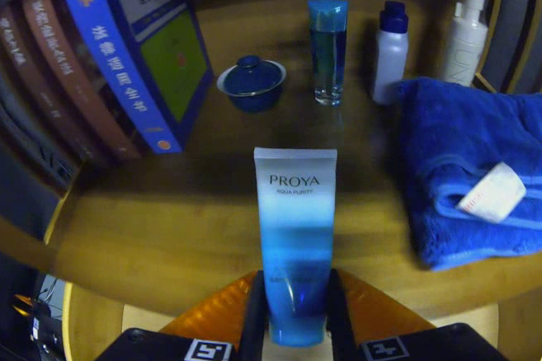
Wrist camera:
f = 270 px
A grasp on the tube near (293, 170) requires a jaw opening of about 3 centimetres.
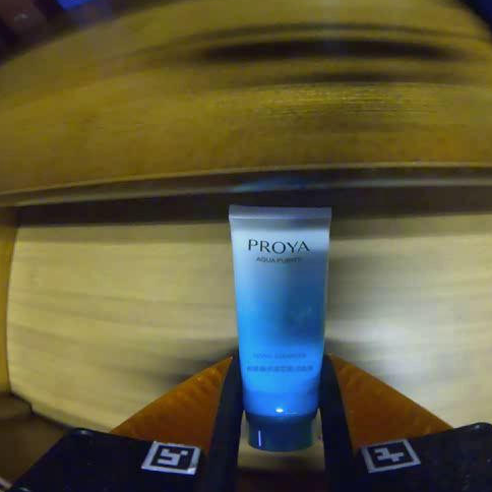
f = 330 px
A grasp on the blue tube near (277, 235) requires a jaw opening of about 3 centimetres.
